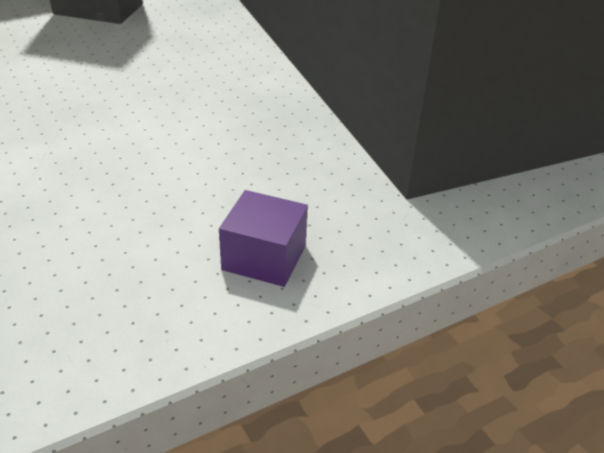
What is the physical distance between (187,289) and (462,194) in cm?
13.8

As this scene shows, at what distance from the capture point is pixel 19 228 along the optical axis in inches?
11.40

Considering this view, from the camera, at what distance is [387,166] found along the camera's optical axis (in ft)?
1.06

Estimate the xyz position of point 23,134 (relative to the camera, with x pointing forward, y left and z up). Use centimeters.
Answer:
(34.5, 14.2, 4.7)

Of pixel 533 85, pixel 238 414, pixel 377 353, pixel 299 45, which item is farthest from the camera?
pixel 299 45

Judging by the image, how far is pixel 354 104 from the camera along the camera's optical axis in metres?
0.34

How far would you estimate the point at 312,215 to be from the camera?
0.30 meters

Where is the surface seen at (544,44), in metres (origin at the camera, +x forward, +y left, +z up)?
(0.287, -0.103, 0.077)

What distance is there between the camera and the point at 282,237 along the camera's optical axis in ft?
0.84

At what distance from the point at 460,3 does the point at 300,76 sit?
0.16 m

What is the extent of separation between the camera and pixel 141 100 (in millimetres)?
375

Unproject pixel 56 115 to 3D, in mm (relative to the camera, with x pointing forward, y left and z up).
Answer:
(360, 131, 59)

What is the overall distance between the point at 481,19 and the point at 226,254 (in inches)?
5.39

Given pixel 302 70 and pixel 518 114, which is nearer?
pixel 518 114

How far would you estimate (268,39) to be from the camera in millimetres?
440

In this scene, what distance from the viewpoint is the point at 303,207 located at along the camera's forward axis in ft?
0.89

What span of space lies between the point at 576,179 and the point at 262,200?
161 millimetres

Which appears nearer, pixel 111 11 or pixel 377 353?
pixel 377 353

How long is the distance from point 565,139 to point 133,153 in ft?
0.70

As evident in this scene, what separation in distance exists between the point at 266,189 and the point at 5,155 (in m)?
0.13

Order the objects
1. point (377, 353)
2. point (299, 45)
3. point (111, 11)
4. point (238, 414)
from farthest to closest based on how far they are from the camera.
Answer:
1. point (111, 11)
2. point (299, 45)
3. point (377, 353)
4. point (238, 414)

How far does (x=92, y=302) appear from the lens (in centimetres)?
25.9

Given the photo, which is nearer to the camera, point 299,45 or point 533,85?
point 533,85
